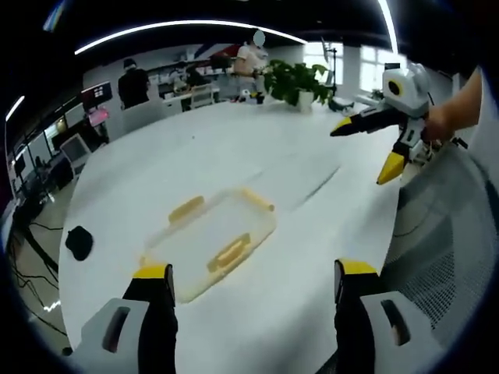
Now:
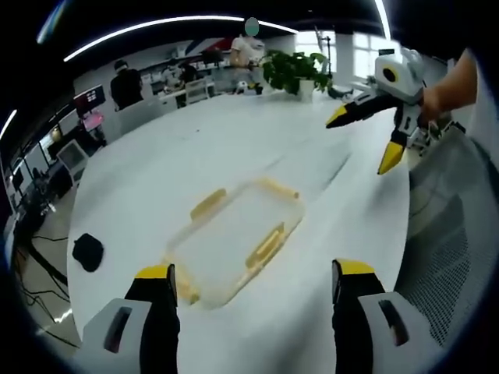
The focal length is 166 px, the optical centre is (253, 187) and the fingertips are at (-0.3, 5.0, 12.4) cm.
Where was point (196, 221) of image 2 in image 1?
[173, 224]
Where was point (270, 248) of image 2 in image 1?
[233, 257]
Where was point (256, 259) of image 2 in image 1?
[218, 265]
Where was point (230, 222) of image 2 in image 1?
[204, 228]
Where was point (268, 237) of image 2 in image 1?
[231, 246]
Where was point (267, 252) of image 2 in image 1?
[230, 260]
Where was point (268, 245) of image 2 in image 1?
[231, 254]
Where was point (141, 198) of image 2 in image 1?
[132, 198]
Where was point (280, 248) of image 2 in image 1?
[246, 258]
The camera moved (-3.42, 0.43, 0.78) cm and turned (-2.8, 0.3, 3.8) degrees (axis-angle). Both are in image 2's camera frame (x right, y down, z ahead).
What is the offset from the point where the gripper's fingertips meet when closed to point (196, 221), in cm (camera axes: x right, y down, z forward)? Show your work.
In image 1: (173, 224)
Lens distortion: too large to triangulate
Depth ≈ 22.0 cm
Right of the camera ≈ -8.1 cm
Down from the camera ≈ 4.8 cm
From the fingertips = (right, down, depth) - fingertips = (-8.1, 4.8, 22.0) - (-0.3, 5.0, 12.4) = (-7.8, -0.2, 9.6) cm
Between the fingers? no
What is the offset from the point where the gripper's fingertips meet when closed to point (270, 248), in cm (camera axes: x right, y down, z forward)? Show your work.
In image 1: (233, 257)
Lens distortion: small
Without the rotation = (233, 257) rotated by (2.8, -0.3, -3.8) degrees = (237, 249)
Shift in x = 237 - 270 = -33 px
Pixels from centre = 237 - 253 = -16 px
Depth = (focal length · move right - pixels from centre · move ahead) / shift = (166 · (-3.42) - (-16) · 0.78) / (-33) = (-567.72 - (-12.48)) / (-33) = -555.24 / (-33) = 16.8 cm
Right of the camera ≈ 1.8 cm
Down from the camera ≈ 6.6 cm
From the fingertips = (right, down, depth) - fingertips = (1.8, 6.6, 16.8) - (-0.3, 5.0, 12.4) = (2.1, 1.6, 4.4) cm
Between the fingers? no
